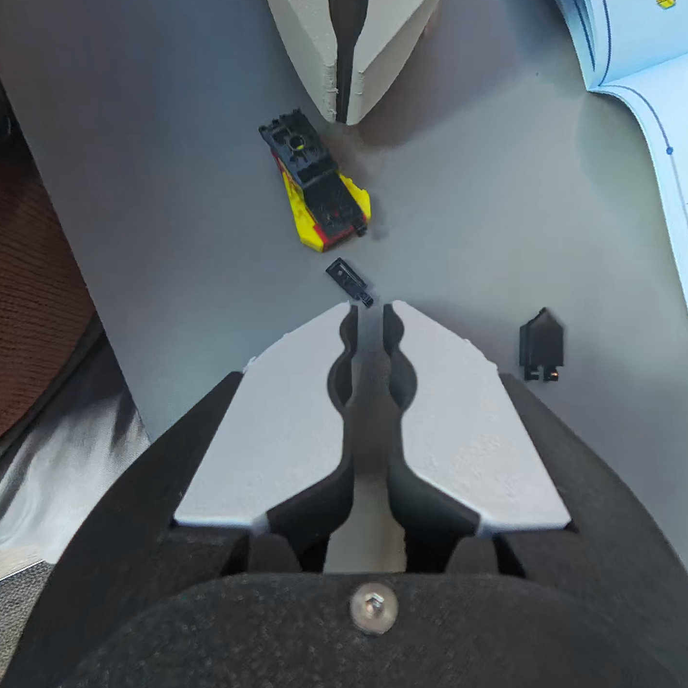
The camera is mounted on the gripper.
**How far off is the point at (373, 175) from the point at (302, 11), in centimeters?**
Approx. 6.0 cm

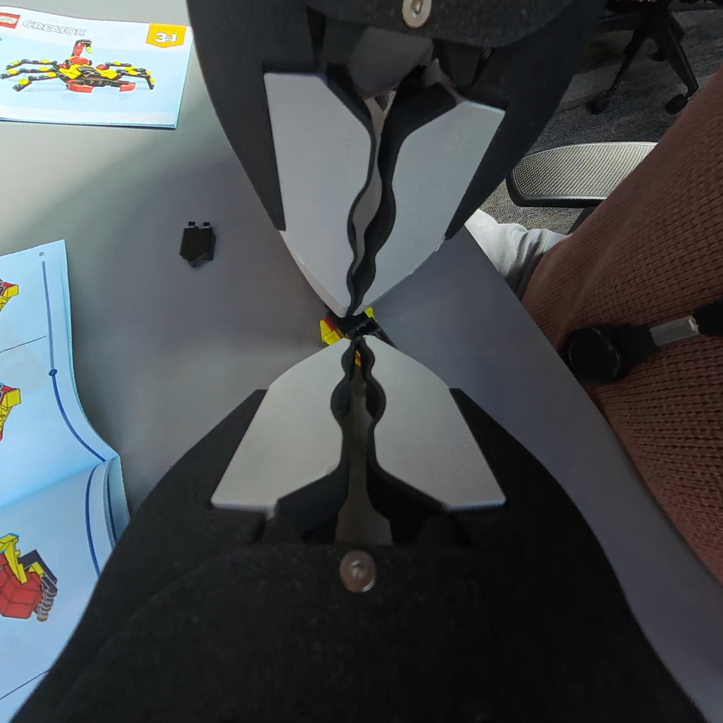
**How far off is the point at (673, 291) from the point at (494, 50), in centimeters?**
Approx. 12.7 cm

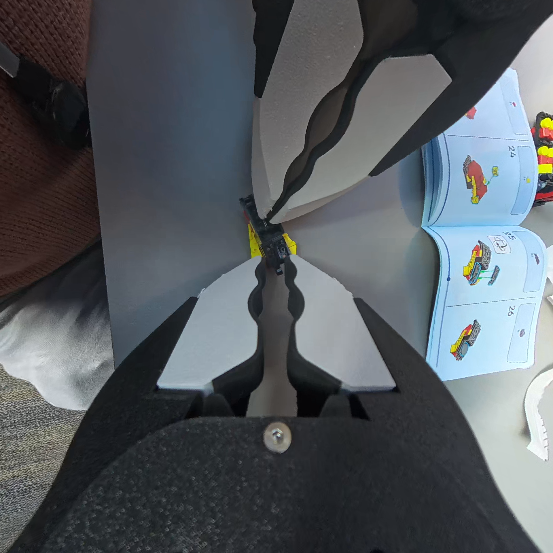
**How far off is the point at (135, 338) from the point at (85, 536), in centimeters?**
Approx. 11.8 cm

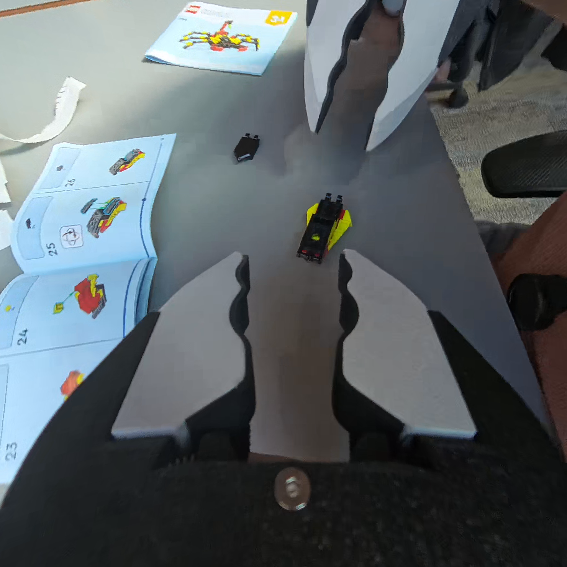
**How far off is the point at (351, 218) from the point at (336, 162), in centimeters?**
Approx. 5.4 cm

